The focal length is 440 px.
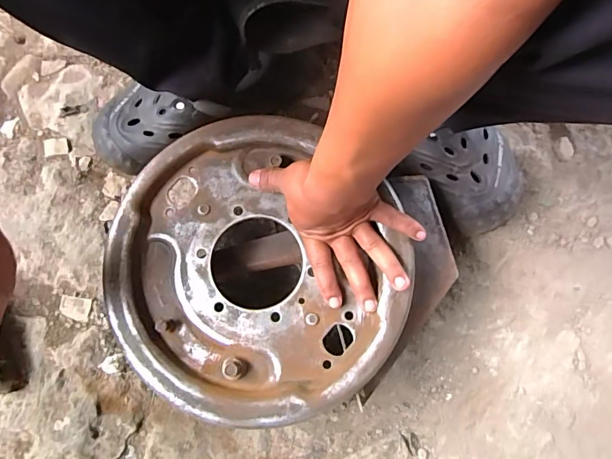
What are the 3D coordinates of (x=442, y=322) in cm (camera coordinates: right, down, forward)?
(16.1, 11.1, 52.3)

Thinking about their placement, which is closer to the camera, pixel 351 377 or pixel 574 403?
pixel 351 377

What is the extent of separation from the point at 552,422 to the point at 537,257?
187mm

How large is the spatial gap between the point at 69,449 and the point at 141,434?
73 mm

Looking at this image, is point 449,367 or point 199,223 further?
point 449,367

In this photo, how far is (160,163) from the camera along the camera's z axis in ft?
1.50

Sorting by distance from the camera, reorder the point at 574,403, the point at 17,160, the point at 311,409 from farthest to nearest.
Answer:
the point at 17,160 > the point at 574,403 > the point at 311,409

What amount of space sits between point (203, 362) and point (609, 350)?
45.6 cm

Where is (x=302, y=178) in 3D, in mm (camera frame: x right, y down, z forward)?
(-3, -42, 365)

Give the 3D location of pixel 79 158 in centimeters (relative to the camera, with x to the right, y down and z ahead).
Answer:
(-29.1, -9.1, 56.7)

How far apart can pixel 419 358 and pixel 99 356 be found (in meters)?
0.37

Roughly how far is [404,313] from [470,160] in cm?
19.5

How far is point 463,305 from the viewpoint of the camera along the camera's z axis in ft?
1.72

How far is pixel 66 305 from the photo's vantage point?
0.53 m

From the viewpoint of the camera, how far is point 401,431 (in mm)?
489

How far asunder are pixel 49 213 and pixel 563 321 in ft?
2.07

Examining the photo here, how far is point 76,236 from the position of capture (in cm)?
53.5

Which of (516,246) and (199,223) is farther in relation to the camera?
(516,246)

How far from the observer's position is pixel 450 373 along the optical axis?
509 millimetres

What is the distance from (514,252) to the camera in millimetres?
532

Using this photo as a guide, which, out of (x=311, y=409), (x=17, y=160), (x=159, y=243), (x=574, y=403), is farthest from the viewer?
(x=17, y=160)

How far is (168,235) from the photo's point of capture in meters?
0.45

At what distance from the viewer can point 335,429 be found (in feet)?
1.63
